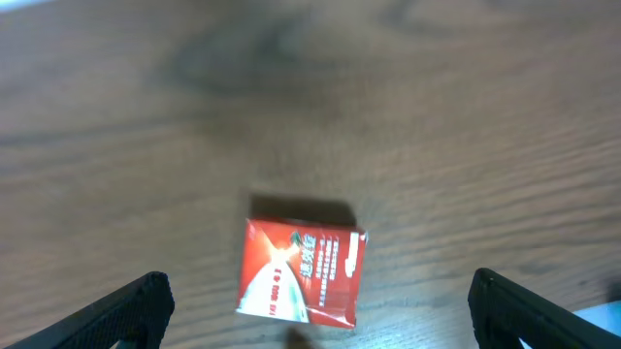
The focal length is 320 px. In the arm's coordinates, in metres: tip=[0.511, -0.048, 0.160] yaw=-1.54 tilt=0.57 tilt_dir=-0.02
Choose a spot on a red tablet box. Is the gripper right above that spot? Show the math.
Red tablet box: at (303, 257)
Spot straight below the gripper: (305, 242)
Offset right in the image ≈ 0.000 m
Offset up in the image ≈ -0.010 m
Image right, in the arm's axes = (cos(yaw), sin(yaw)) = (cos(-1.54), sin(-1.54)) = (0.031, -1.000)
Image up, in the arm's axes = (-sin(yaw), cos(yaw)) = (1.000, 0.031)
Move = offset right · image right + offset up · image up = 0.000 · (0.031, -1.000) + (-0.010) · (1.000, 0.031) = (-0.010, 0.000) m
Target = tip + move = (0.511, -0.048) + (-0.010, 0.000) = (0.501, -0.048) m
Distance to move = √((-0.010)² + 0.000²) = 0.010 m
Lined up (within 0.02 m)? 0.010 < 0.02, so yes
